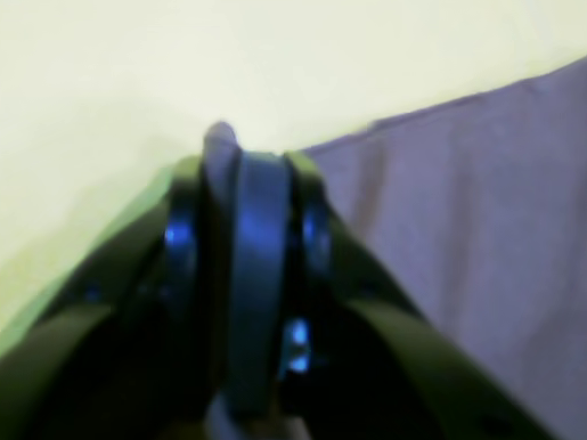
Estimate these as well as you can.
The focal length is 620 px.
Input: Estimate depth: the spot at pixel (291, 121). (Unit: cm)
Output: Roughly 13.5 cm.
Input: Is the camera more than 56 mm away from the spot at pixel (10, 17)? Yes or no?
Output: Yes.
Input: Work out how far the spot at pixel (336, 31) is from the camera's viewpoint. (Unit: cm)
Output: Roughly 14.7 cm.
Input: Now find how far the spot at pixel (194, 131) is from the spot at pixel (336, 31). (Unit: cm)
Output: Roughly 4.6 cm.
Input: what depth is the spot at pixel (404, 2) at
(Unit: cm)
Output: Roughly 16.0 cm.
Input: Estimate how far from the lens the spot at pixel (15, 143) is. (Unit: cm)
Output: Roughly 10.5 cm.
